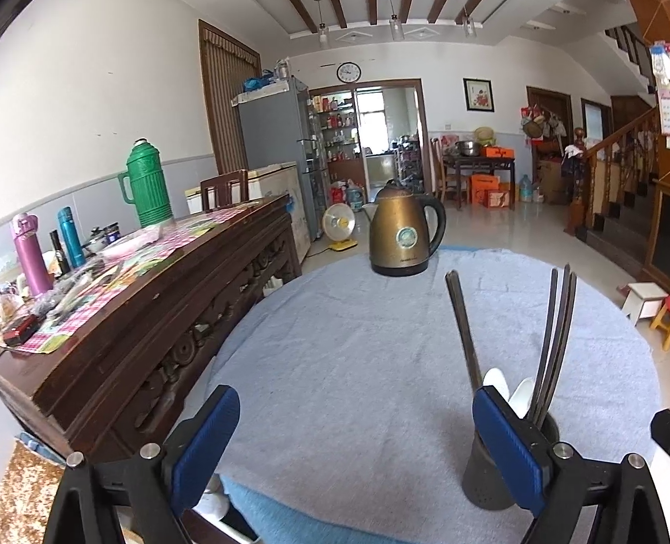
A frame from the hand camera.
Depth check: which is nearer the camera, the spot at (380, 268) or the spot at (316, 332)?

spot at (316, 332)

Give me the range from the camera to the spot at (357, 54). Answer in centimeters. No need to be exact.

377

Are the camera and the spot at (446, 81) separated by more than 200cm?

Yes.

Camera distance of the spot at (431, 353)? Answer in centimeters. No need to be exact.

45

what is distance of the spot at (100, 235) to the camera
Answer in centimeters. No need to be exact.

86

So how far away from us is the spot at (146, 414) in this picture? Answer in centimeters. No need to be exact.

35

